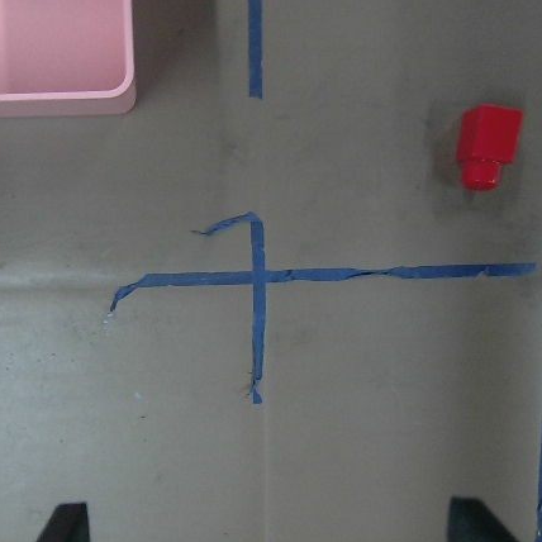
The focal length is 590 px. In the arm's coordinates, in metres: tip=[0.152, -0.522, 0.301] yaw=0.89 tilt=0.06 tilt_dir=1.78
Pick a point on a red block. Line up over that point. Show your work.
Red block: pixel (490, 127)
Going straight down, the gripper lands at: (223, 349)
Gap right in the image ~ 0.193 m
Gap up in the image ~ 0.160 m
Image right, in the arm's axes = (cos(yaw), sin(yaw)) = (cos(0.89), sin(0.89)) = (0.629, 0.777)
Image up, in the arm's axes = (-sin(yaw), cos(yaw)) = (-0.777, 0.629)
Move = gap right * image right + gap up * image up = 0.193 * (0.629, 0.777) + 0.160 * (-0.777, 0.629) = (-0.003, 0.251) m
New position = tip + move = (0.152, -0.522) + (-0.003, 0.251) = (0.149, -0.271) m
Distance to move = sqrt((-0.003)**2 + 0.251**2) = 0.251 m
Already lined up (within 0.02 m)? 0.251 >= 0.02, so no
